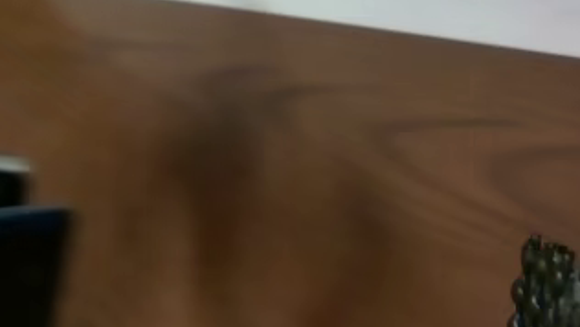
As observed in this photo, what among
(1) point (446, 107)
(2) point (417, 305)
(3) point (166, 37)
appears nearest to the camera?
(2) point (417, 305)

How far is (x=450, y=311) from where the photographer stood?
1.241ft

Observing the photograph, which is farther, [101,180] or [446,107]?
[101,180]

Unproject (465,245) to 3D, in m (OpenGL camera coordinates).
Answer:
(0.108, -0.050, -0.401)

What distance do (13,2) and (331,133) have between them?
67.7 centimetres

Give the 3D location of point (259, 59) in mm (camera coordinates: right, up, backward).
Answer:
(-31, 103, -587)

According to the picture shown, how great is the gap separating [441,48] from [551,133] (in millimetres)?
120

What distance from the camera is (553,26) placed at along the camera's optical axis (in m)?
0.441

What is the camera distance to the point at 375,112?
0.491 m

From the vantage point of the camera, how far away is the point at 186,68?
0.622 metres

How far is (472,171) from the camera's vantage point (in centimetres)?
42.9

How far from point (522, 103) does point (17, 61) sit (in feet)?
2.122

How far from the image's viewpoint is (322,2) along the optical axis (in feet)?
1.842

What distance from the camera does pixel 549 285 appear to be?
0.094 m

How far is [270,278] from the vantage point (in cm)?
43.4

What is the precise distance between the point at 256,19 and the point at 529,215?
13.71 inches

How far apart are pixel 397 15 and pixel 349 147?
0.129 meters

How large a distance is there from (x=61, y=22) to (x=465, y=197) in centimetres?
62.6

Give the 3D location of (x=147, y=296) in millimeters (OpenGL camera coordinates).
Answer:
(-111, -103, -462)

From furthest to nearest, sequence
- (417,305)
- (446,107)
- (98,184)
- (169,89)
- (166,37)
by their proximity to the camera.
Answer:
(166,37)
(169,89)
(98,184)
(446,107)
(417,305)

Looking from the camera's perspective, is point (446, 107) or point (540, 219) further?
point (446, 107)

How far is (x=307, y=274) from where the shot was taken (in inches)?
16.77

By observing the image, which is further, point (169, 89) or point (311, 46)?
point (169, 89)
